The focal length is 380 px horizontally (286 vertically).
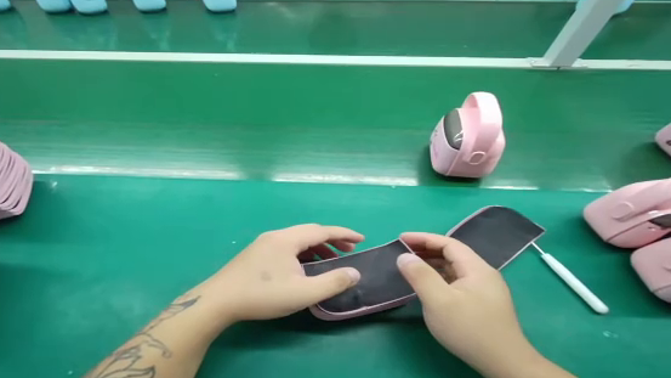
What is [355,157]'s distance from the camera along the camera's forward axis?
547 mm

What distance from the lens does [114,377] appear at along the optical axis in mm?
238

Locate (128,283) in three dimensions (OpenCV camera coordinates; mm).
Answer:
(-209, 126, 358)

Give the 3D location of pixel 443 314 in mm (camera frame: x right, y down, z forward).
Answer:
(76, 120, 284)

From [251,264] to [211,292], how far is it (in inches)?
1.57

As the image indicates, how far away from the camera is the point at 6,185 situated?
391 mm

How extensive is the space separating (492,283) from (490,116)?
25.1 centimetres

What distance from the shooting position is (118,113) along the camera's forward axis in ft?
1.97

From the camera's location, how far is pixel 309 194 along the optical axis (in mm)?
467

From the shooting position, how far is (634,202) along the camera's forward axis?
399 mm

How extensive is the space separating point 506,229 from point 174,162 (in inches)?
16.96

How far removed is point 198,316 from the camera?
0.867 feet

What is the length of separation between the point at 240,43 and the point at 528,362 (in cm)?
102.8

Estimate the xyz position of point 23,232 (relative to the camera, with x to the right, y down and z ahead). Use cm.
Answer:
(-35.7, 6.6, 39.3)

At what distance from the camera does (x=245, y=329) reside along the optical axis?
13.58 inches

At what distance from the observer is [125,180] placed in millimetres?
471
